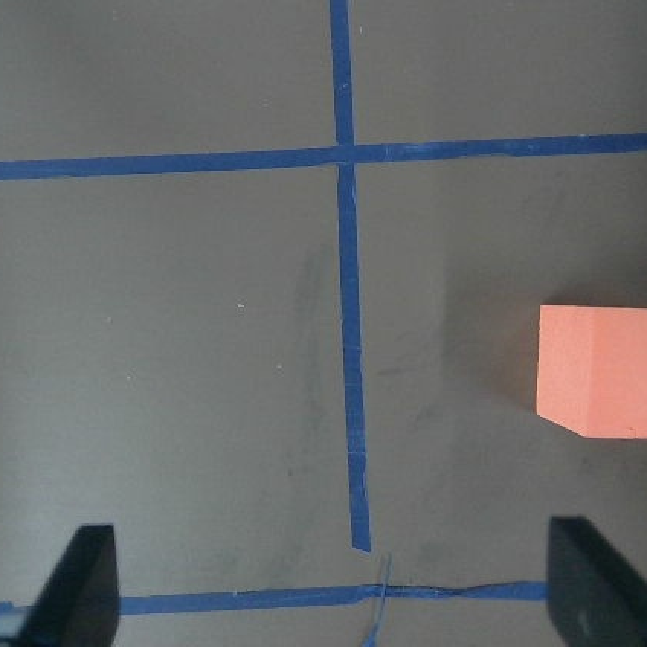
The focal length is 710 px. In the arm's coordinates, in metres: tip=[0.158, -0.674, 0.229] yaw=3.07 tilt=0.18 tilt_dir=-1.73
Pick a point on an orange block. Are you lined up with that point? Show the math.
Orange block: at (626, 373)
Where the gripper would land: (295, 420)
Gap right in the picture ≈ 0.150 m
Gap up in the picture ≈ 0.026 m
Picture right, in the arm's axes = (cos(yaw), sin(yaw)) = (cos(3.07), sin(3.07)) = (-0.997, 0.072)
Picture up, in the arm's axes = (-sin(yaw), cos(yaw)) = (-0.072, -0.997)
Move = gap right × picture right + gap up × picture up = 0.150 × (-0.997, 0.072) + 0.026 × (-0.072, -0.997) = (-0.151, -0.015) m
Goal = tip + move = (0.158, -0.674) + (-0.151, -0.015) = (0.007, -0.689) m
Distance to move = √((-0.151)² + (-0.015)²) = 0.152 m
Lined up (within 0.02 m)? 0.152 ≥ 0.02, so no
